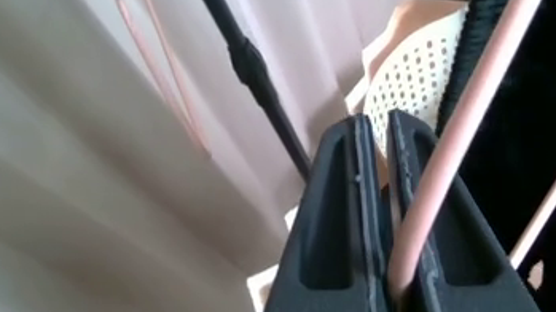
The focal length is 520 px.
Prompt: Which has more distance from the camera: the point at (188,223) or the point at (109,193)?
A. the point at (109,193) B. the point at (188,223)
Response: B. the point at (188,223)

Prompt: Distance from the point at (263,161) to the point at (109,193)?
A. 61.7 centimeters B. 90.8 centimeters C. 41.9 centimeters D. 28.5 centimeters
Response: C. 41.9 centimeters

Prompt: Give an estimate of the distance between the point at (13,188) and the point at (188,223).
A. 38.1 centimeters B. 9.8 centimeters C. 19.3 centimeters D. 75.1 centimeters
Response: A. 38.1 centimeters

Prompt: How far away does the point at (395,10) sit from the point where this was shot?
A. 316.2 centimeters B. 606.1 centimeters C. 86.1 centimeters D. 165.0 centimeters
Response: D. 165.0 centimeters

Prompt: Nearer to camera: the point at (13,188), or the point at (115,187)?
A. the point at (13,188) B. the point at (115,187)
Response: A. the point at (13,188)

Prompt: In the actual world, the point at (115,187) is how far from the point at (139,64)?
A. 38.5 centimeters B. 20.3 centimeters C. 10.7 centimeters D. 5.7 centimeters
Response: B. 20.3 centimeters

